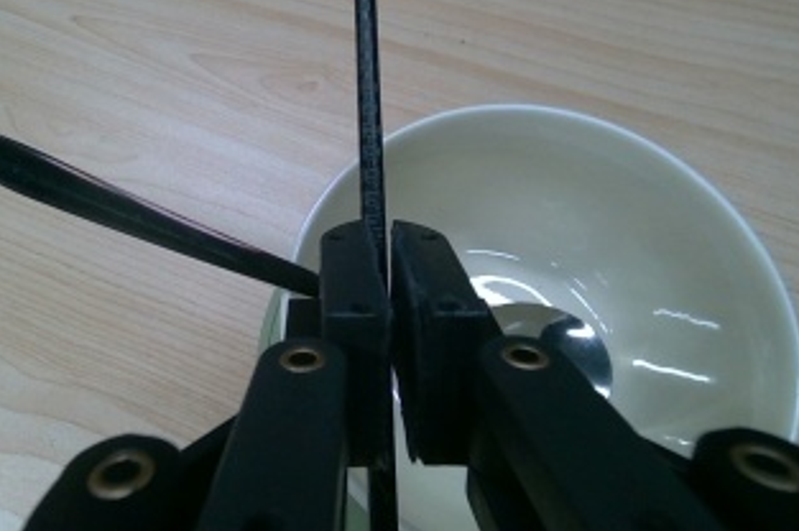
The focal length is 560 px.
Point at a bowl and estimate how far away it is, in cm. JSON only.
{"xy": [588, 228], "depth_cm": 17.4}
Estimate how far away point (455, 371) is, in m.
0.073
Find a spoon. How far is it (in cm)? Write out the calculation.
Location: (539, 322)
Endpoints: (510, 305), (611, 370)
Size in pixels = sqrt((611 - 510)**2 + (370 - 305)**2) = 120 px
Physical size ~ 3.6 cm
Distance from the camera = focal length * physical size / size in pixels = 560 * 3.6 / 120 = 16.8 cm
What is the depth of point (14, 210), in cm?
24.1
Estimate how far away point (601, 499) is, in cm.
4.8
